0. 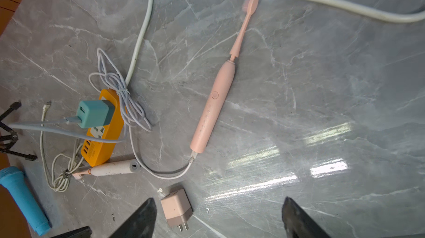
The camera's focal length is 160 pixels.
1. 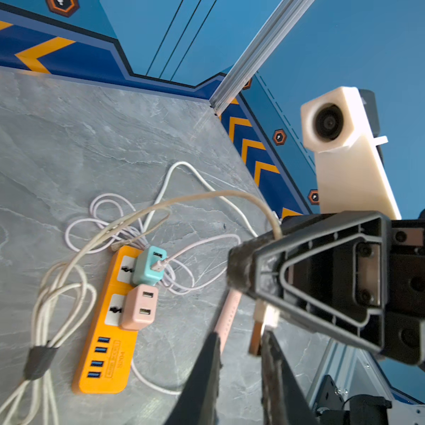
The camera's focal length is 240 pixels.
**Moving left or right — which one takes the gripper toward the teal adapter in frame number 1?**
Left

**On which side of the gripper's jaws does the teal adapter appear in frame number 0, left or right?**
Left

